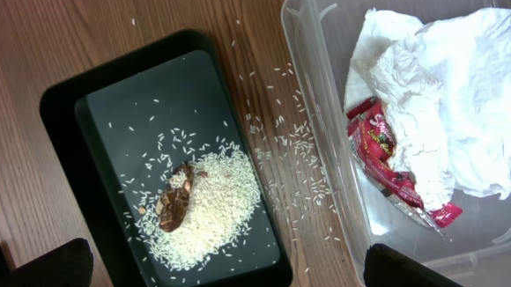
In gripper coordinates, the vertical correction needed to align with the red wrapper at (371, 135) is 0.030 m down.
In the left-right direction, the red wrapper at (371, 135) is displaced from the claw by 0.134 m right.
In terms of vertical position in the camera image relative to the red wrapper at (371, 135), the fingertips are further down.
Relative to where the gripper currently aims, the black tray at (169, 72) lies 0.064 m left and 0.017 m up.
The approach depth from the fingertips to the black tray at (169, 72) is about 0.236 m.
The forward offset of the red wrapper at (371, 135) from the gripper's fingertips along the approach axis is 0.181 m.
